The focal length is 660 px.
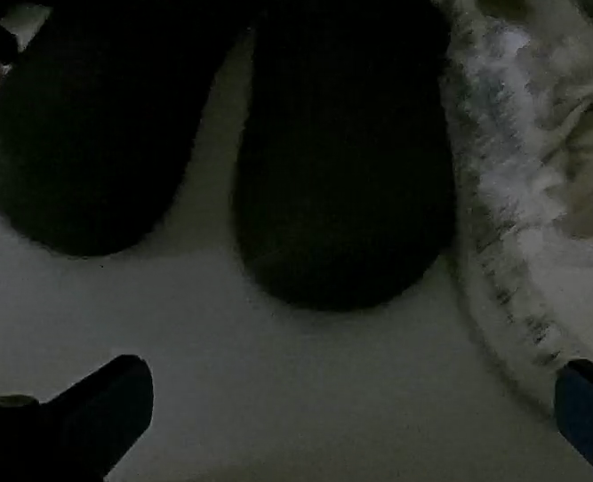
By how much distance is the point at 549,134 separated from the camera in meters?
0.307

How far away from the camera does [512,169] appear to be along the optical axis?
31.5 cm

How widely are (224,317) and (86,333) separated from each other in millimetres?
71

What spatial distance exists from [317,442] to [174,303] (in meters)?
0.099

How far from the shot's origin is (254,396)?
12.30 inches

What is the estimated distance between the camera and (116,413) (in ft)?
0.351

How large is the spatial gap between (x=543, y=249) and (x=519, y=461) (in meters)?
0.108

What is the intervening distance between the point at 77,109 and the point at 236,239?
0.357 feet

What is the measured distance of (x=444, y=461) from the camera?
0.993 ft

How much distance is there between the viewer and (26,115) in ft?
0.947

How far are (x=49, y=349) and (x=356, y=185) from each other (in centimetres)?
17.4

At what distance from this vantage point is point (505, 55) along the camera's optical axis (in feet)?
1.042

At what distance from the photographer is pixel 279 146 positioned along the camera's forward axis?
1.053 ft

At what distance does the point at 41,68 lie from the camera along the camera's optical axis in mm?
298

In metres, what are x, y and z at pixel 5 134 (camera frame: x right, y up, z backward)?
(-0.138, 0.048, -0.289)

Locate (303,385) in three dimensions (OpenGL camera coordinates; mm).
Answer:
(3, -70, -317)

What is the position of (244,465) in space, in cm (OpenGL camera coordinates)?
(-2.6, -10.4, -29.5)

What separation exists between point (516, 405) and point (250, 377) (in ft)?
0.443
